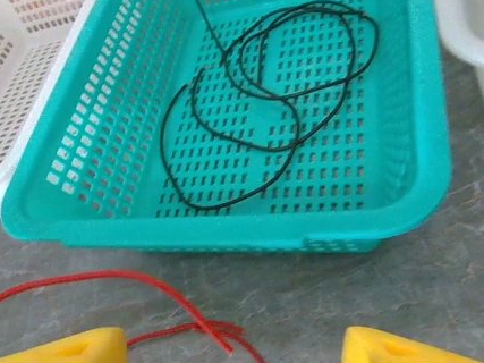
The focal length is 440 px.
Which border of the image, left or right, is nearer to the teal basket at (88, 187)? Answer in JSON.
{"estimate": "left"}
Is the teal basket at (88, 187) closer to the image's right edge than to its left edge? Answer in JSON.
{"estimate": "no"}
